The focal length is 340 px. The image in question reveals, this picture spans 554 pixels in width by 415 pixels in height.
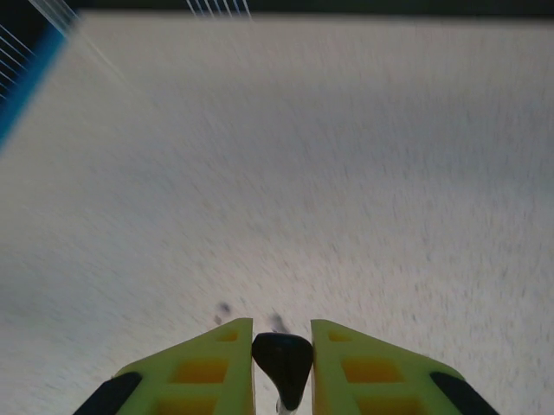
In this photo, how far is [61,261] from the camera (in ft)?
1.573

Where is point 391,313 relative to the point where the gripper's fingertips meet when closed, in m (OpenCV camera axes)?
(0.119, 0.074, 0.266)

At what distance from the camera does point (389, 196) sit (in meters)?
0.405

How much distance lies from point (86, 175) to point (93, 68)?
0.756ft

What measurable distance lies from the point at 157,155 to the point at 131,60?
0.223 metres

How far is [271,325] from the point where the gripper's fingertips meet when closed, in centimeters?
30.4

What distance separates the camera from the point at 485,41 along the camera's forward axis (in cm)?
45.2

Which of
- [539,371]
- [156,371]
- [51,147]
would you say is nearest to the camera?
[156,371]

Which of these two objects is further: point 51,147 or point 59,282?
point 51,147

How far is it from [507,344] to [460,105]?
28.3 cm

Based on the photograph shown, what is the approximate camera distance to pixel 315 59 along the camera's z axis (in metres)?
0.506

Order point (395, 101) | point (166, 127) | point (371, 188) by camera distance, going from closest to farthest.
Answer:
point (371, 188), point (395, 101), point (166, 127)

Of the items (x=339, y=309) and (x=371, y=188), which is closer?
(x=339, y=309)

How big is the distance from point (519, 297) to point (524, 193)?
11.6 centimetres

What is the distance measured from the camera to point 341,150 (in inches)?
17.37

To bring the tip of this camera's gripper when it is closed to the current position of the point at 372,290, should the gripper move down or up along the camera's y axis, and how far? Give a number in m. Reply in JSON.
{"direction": "down", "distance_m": 0.053}

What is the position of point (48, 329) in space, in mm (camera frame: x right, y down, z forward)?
(-304, 158, 445)

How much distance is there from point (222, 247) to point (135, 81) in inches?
13.89

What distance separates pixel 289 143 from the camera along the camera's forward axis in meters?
0.463

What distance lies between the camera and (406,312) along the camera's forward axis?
35.6 cm

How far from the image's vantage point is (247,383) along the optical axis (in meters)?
0.063

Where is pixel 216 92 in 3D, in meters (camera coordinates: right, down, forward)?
(-0.096, -0.184, 0.527)

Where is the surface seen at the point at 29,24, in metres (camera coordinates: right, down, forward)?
(-0.495, -0.372, 0.670)

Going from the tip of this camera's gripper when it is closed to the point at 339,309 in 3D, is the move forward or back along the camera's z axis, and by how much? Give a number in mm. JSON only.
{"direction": "forward", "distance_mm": 279}

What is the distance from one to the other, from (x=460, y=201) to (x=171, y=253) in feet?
1.175

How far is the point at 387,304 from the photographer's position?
363 mm

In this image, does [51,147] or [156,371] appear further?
[51,147]
